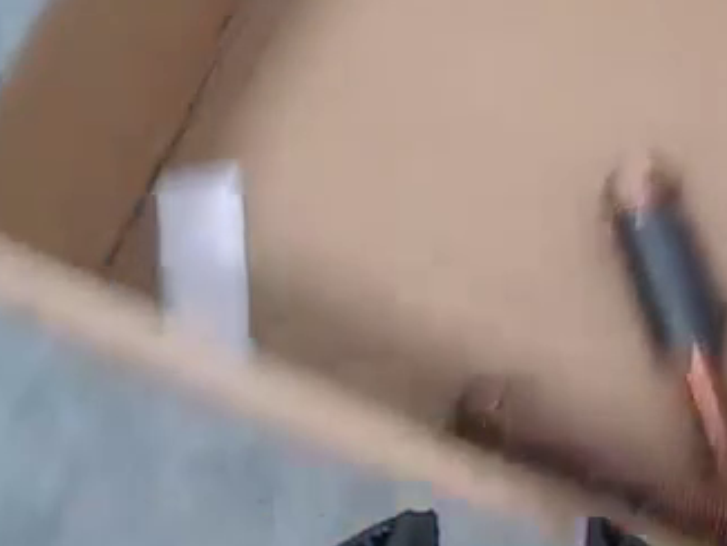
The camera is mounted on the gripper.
What's the z-distance of the surface at 385,117 from the camera, in cm? Return JSON. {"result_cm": 25.3}
Depth reading at the surface at 399,410, in cm? Return JSON. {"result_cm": 23.4}
What is the distance between the camera and the surface at 117,361, in cm? Return JSON. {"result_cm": 23.3}
Work out how far the surface at 16,408 is from the camera's viewpoint. Answer in cm. Return JSON. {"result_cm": 23.0}
